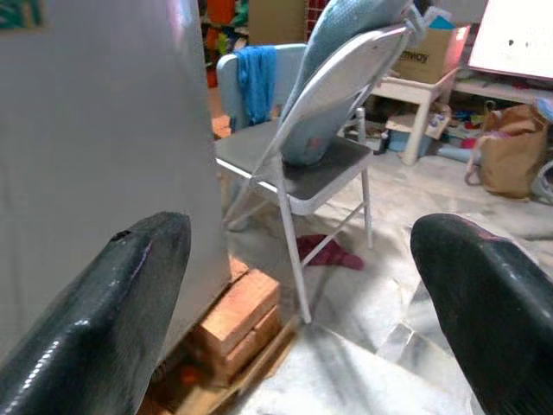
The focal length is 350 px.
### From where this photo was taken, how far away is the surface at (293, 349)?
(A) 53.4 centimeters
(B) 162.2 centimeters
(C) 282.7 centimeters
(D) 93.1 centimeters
(D)

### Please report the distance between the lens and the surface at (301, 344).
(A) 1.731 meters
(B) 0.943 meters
(B)

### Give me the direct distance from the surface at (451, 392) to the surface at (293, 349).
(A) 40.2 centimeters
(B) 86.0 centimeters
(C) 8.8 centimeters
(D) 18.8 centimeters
(A)

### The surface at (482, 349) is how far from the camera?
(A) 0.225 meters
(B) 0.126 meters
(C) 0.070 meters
(C)

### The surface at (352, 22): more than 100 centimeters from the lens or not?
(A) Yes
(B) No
(B)

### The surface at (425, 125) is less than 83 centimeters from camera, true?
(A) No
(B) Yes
(A)

